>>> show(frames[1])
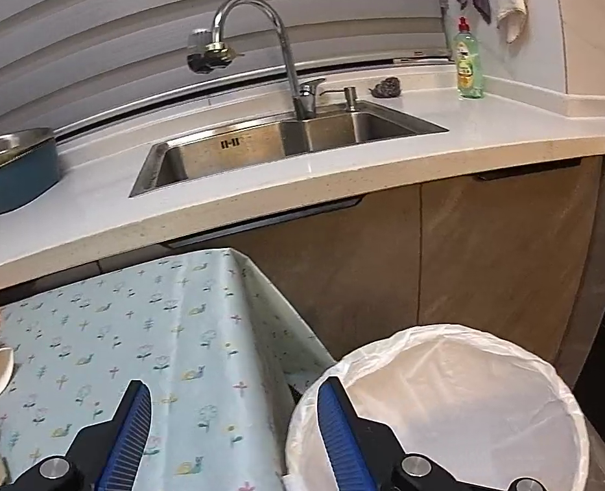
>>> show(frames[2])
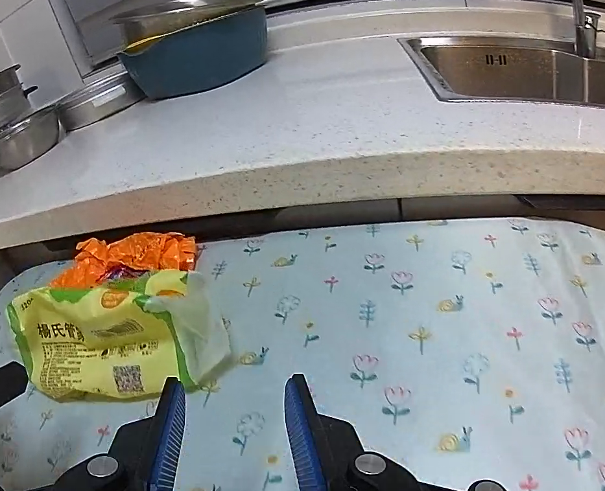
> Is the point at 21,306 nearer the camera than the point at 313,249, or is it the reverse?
the point at 21,306
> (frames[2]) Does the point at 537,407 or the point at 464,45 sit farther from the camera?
the point at 464,45
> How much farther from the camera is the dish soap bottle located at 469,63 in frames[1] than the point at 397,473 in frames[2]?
859 mm
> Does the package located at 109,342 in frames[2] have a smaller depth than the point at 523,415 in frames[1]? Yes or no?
yes
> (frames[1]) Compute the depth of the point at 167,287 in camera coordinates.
473 mm
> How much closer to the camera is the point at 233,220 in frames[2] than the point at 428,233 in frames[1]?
290 mm
